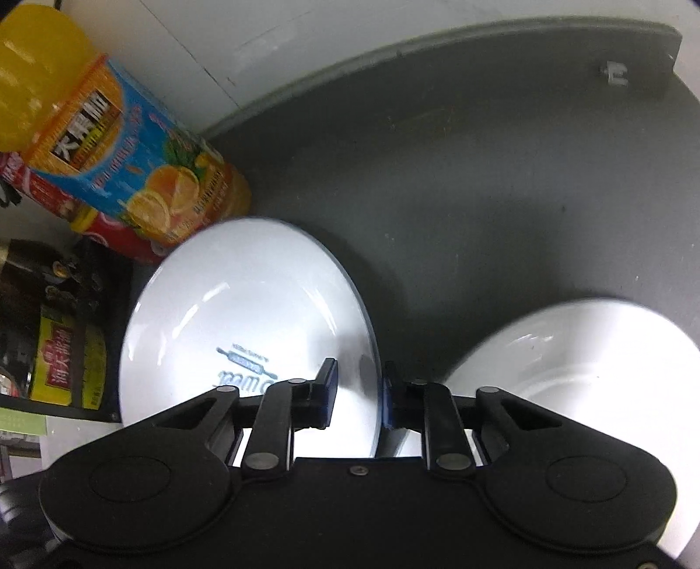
**Question:** please estimate depth for the point at 184,61
**Answer:** 15.1 cm.

**Question:** Tell me which of the point at 392,393 and the point at 437,433 sits nearer to the lens.
**Answer:** The point at 437,433.

**Question:** is the point at 586,405 behind the point at 120,338 depth-wise
**Answer:** No.

**Question:** Estimate the camera's range to the point at 614,314.
**Answer:** 10.4 cm.

